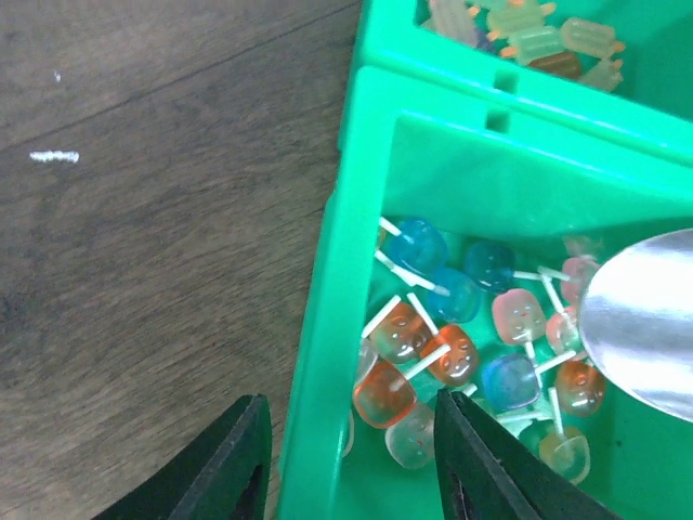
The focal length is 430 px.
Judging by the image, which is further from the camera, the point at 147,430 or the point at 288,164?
the point at 288,164

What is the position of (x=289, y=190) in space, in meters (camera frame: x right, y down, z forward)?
(-0.024, -0.029, 0.166)

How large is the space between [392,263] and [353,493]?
86mm

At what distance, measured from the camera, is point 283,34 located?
0.567 ft

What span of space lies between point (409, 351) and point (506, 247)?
0.198 feet

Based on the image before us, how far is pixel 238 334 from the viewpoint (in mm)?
156

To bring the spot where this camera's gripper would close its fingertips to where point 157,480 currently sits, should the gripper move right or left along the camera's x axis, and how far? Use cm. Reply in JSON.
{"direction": "left", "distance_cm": 2.8}

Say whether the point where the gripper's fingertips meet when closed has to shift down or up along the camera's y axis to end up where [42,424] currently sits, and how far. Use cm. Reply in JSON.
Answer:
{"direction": "down", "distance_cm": 1.8}

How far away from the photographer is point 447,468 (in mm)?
87

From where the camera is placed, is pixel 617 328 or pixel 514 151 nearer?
pixel 514 151

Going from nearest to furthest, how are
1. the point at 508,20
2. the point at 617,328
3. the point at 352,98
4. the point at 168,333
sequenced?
1. the point at 352,98
2. the point at 617,328
3. the point at 168,333
4. the point at 508,20

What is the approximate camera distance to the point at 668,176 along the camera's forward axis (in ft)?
0.370

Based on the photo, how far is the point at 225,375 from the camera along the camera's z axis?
153 mm

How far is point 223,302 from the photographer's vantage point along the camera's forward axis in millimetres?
156

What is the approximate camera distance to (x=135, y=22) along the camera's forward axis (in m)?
0.159

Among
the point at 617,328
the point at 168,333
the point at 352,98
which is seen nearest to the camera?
the point at 352,98

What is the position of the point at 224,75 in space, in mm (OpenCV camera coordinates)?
(-49, -74, 165)

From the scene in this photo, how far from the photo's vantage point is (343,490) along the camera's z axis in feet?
0.504

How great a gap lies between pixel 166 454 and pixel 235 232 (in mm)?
82

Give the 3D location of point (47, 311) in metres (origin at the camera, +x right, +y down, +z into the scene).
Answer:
(-0.102, 0.016, 0.141)

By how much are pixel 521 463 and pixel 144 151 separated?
0.506 ft

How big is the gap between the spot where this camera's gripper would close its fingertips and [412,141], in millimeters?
70

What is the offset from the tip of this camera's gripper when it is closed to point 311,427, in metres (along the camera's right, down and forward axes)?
(-0.008, -0.002, -0.011)

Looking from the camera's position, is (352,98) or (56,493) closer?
(352,98)

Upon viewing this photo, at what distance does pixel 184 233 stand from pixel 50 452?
0.275 ft

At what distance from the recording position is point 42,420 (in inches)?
5.43
